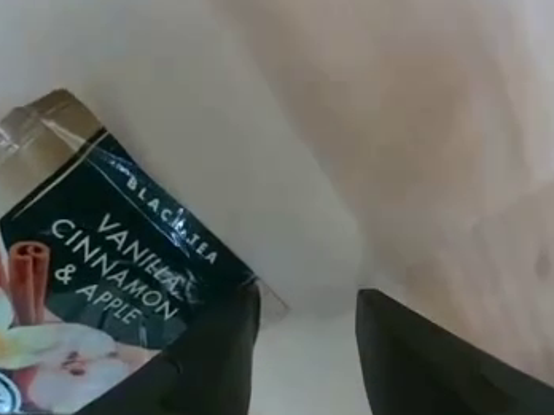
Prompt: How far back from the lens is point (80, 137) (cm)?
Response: 8.4 centimeters, roughly.

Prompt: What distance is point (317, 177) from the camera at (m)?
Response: It's roughly 0.096 meters from the lens.

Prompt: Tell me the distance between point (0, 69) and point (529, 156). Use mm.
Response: Just about 96 millimeters.

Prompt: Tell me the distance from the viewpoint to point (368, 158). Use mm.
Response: Roughly 96 millimeters from the viewpoint.

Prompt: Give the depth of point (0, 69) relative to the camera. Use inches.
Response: 3.1 inches or so.

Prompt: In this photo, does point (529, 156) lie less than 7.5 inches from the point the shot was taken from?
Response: Yes.

